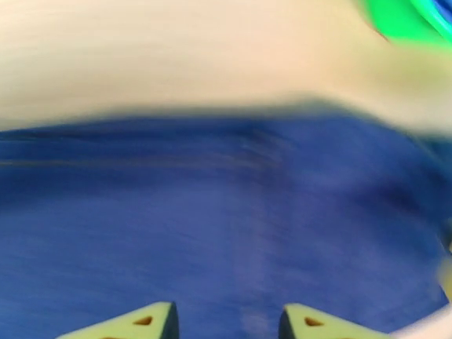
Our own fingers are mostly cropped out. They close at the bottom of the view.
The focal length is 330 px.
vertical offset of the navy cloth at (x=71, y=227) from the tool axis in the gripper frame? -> Move 0.045 m down.
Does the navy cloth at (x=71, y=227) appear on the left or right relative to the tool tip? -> That's left.
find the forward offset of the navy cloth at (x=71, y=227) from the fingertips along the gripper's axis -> Still 0.095 m.
